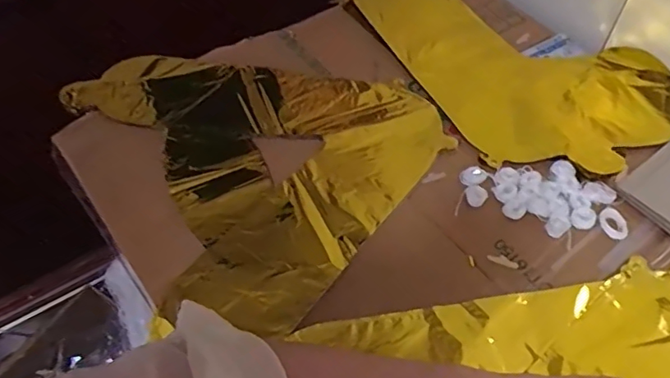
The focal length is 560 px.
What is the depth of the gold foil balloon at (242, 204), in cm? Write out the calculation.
Edge pixels: (64, 105), (435, 108)
Real size ≈ 38.6 cm
Size in the image = √((435 − 64)² + (108 − 105)²) = 371 px
Distance = focal length × real size ÷ size in the image = 560 × 38.6 ÷ 371 = 58.3 cm
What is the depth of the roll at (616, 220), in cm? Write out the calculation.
Edge pixels: (602, 210), (625, 238)
Real size ≈ 3.3 cm
Size in the image = √((625 − 602)² + (238 − 210)²) = 36 px
Distance = focal length × real size ÷ size in the image = 560 × 3.3 ÷ 36 = 51.3 cm
